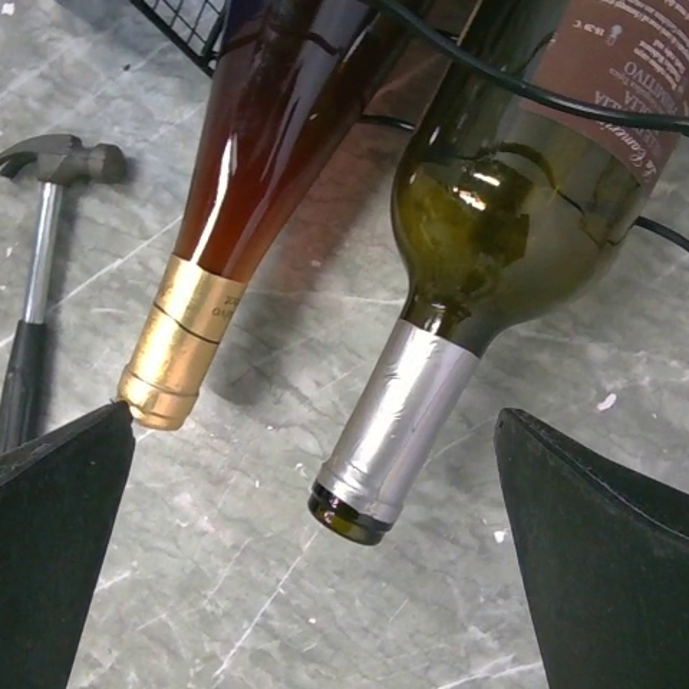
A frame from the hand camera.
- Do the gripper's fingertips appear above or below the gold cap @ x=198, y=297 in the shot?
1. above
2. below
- 2. below
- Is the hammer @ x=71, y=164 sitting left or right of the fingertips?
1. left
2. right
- 1. left
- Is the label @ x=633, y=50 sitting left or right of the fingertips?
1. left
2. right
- 2. right
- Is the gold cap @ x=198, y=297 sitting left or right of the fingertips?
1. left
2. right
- 1. left
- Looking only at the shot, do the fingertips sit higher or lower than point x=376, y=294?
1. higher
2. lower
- 2. lower
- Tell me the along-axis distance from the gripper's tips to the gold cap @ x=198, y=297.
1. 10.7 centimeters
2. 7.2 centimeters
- 2. 7.2 centimeters
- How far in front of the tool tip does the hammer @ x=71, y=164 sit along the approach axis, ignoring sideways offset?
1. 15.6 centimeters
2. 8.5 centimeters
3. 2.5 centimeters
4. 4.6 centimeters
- 1. 15.6 centimeters
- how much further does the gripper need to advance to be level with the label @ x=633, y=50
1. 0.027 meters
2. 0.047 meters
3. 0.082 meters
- 3. 0.082 meters
